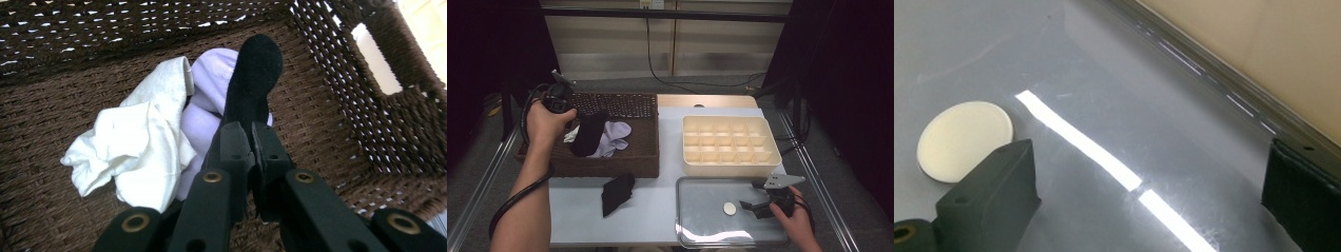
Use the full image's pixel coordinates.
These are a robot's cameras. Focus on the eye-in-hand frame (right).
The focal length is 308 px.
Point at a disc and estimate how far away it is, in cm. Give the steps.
Position in the image: (965, 139)
Edge pixels: (921, 168), (1000, 108)
Apparent size = √((1000 - 921)² + (168 - 108)²) = 99 px
True size ≈ 3.5 cm
Distance = focal length · true size / apparent size = 308 · 3.5 / 99 = 10.9 cm
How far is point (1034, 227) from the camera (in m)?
0.103
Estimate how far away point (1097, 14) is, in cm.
15.6
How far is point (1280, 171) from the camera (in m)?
0.082
